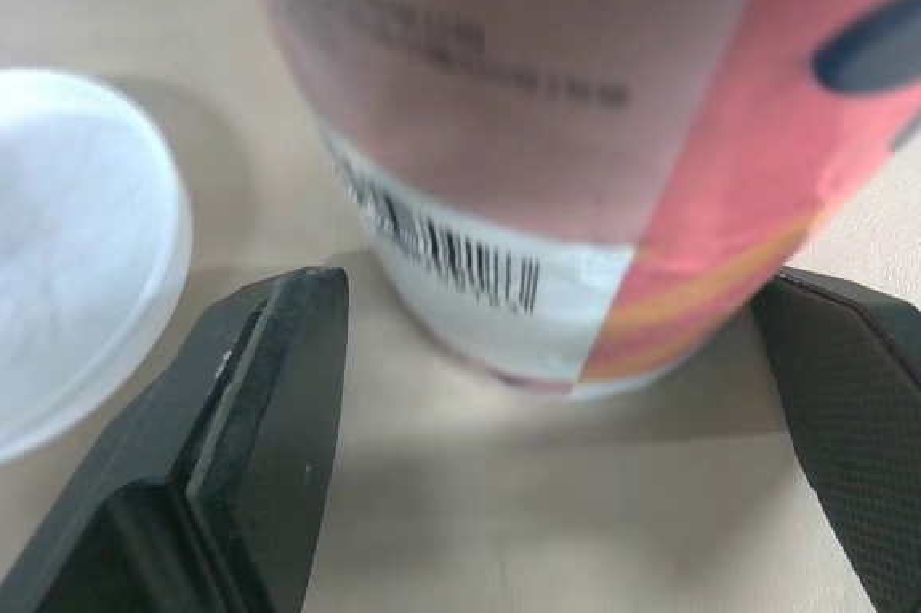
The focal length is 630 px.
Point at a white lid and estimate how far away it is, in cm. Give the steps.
Location: (80, 212)
Endpoints: (82, 79), (82, 416)
Span in the image = 416 - 79 = 337 px
Real span ≈ 5.5 cm
Distance = focal length * real span / span in the image = 630 * 5.5 / 337 = 10.3 cm
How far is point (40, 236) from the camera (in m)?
0.10
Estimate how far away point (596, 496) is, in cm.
9.0
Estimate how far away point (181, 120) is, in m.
0.12
